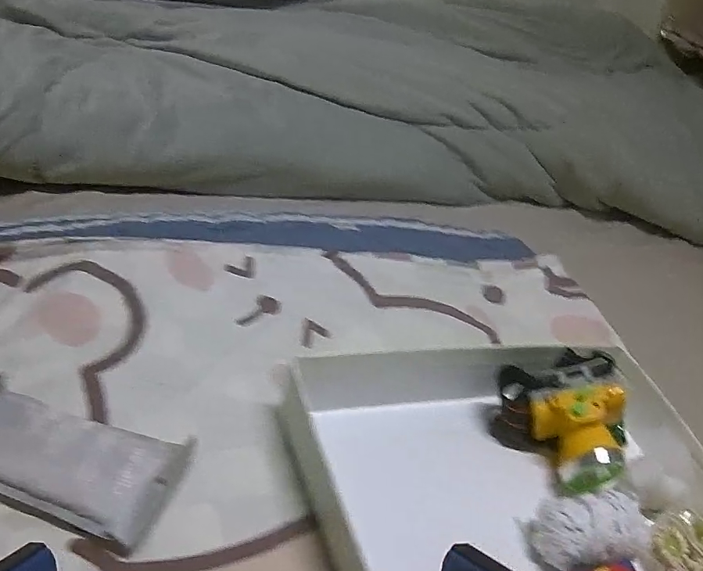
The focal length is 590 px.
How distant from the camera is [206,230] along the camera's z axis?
0.51 meters

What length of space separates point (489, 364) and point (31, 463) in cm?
32.6

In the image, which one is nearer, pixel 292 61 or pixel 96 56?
pixel 96 56

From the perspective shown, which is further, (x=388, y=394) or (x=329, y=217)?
(x=329, y=217)

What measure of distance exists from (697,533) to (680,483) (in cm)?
4.6

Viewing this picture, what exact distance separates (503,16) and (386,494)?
0.97 metres

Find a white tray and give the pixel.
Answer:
[376, 547]

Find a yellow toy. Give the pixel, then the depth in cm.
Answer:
(575, 418), 37.6 cm

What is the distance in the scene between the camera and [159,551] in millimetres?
270

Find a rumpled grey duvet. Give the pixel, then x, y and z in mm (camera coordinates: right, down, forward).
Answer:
(212, 85), at (-149, -237, 638)

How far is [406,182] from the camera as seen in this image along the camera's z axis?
72.3 centimetres

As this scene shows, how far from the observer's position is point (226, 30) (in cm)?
69.2

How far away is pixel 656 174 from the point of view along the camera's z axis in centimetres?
91.2

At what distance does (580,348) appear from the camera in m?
0.46

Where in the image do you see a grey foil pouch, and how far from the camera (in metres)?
[71,468], 0.279 metres

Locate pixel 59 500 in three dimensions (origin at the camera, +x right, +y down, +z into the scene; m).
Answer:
(-0.154, 0.111, 0.266)

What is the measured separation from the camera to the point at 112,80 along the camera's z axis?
592 mm

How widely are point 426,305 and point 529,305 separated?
128mm

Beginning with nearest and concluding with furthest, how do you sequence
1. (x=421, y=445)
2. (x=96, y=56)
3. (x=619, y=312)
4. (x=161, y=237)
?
(x=421, y=445) → (x=161, y=237) → (x=96, y=56) → (x=619, y=312)

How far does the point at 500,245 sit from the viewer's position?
0.68 meters

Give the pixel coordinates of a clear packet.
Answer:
(697,547)

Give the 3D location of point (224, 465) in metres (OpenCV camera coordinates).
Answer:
(-0.075, 0.107, 0.331)
